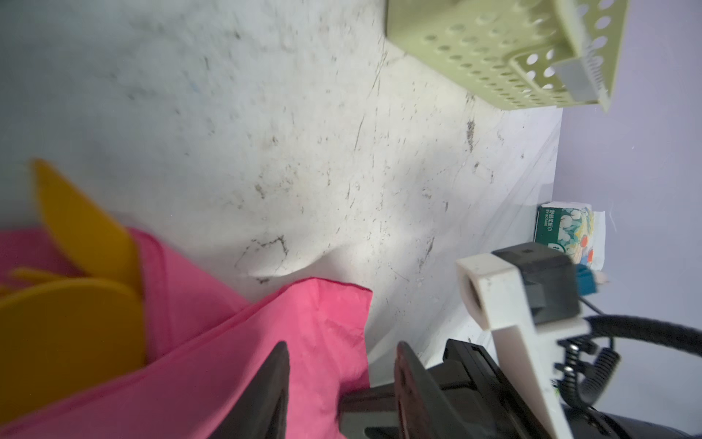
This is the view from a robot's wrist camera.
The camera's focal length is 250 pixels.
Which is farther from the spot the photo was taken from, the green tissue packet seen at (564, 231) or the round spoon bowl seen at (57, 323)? green tissue packet
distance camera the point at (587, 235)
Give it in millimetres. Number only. 379
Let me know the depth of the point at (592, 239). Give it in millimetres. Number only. 387
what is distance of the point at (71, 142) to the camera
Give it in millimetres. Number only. 75
